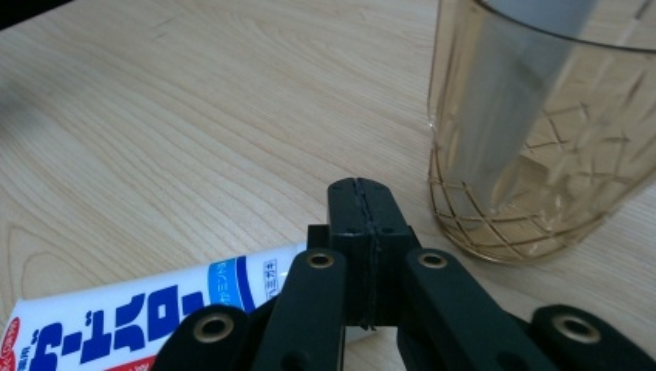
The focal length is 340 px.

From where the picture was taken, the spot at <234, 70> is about 25.8 cm away.
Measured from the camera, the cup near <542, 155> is 10.3 cm away.
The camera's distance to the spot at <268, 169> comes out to 19.1 cm.
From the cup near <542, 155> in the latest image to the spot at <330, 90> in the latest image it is 15.4 cm.
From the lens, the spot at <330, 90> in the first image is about 23.2 cm away.
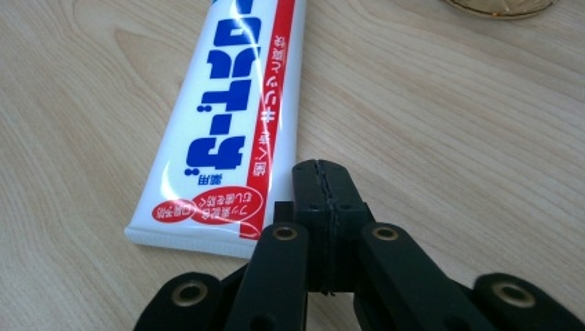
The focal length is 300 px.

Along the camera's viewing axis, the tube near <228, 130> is 10.7 cm out.
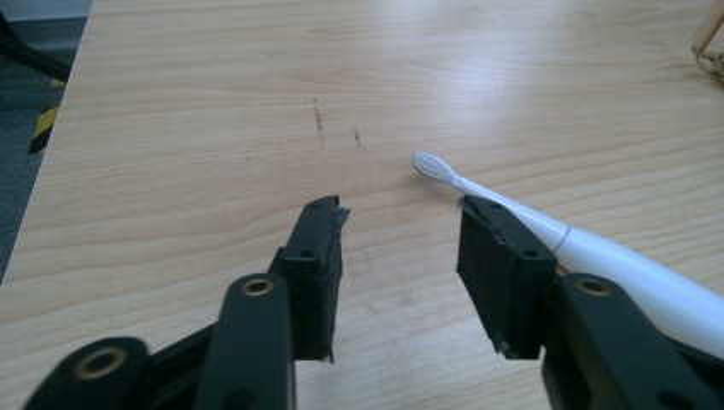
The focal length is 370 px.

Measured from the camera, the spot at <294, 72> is 25.4 cm away.
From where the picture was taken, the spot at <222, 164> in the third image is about 20.3 cm away.
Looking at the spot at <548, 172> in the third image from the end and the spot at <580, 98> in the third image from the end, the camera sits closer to the spot at <580, 98> in the third image from the end.
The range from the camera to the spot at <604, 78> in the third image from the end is 7.8 cm.
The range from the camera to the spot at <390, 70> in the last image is 26.1 cm.
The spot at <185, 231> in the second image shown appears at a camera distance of 10.4 cm.
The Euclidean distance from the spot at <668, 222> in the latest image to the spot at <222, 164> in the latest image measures 24.3 cm.
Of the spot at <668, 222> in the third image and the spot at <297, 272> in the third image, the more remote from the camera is the spot at <668, 222> in the third image.
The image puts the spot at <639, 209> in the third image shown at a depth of 20.1 cm.
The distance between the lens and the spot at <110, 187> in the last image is 19.1 cm.
